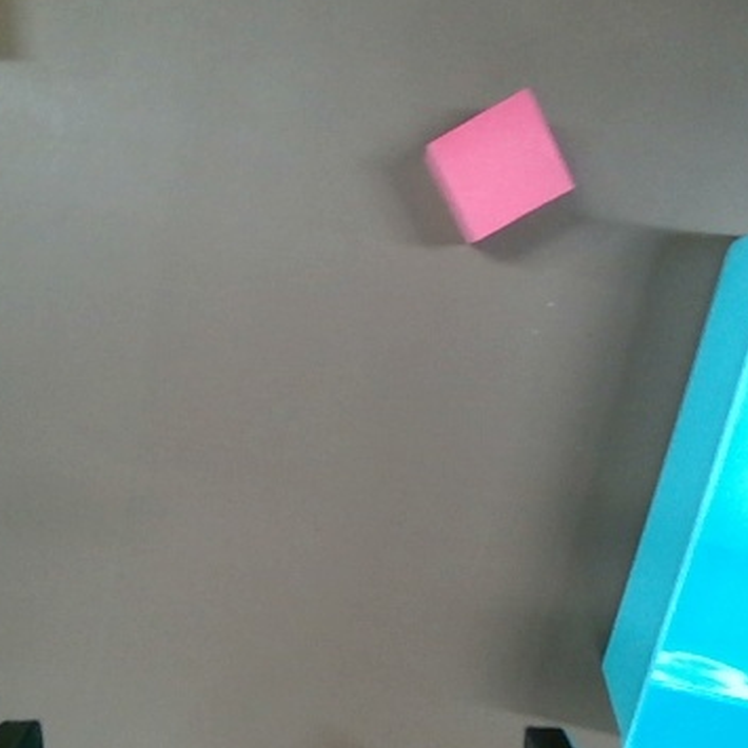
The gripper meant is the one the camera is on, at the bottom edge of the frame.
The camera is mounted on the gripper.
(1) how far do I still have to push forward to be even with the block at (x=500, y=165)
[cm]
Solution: 29.3 cm.
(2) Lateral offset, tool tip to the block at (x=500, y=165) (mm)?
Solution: Right by 97 mm.
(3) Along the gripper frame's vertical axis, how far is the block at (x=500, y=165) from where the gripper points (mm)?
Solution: Up by 178 mm.
